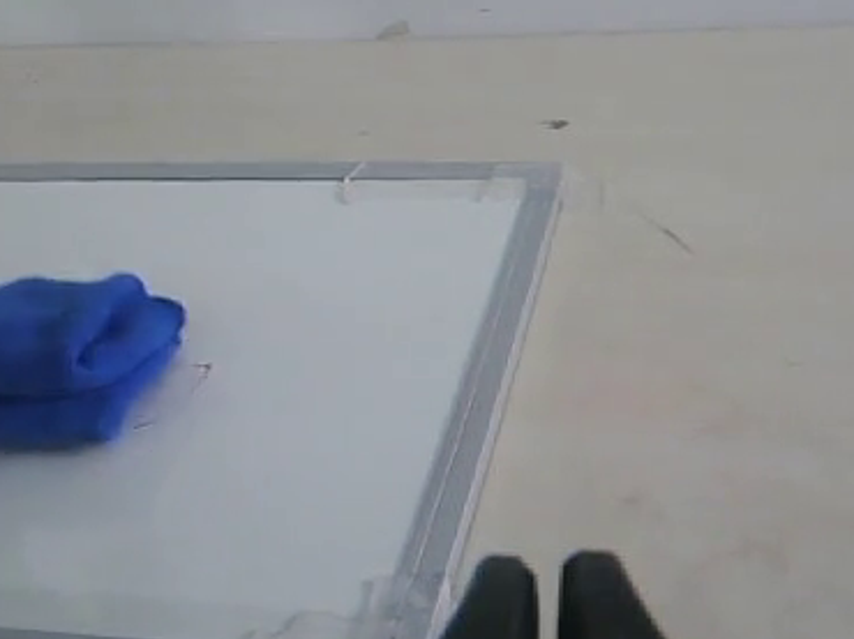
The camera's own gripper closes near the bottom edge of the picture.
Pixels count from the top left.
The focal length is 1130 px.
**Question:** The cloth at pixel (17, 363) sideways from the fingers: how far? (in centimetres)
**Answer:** 17 cm left.

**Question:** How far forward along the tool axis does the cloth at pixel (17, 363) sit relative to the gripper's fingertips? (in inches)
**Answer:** Around 10 in.

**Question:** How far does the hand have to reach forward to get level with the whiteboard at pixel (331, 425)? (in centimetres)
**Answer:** Around 25 cm.

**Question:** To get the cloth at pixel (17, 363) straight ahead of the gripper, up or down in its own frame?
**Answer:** Down.

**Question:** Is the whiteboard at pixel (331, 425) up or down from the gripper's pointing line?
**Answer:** Down.

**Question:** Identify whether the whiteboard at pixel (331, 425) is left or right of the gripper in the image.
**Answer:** Left.

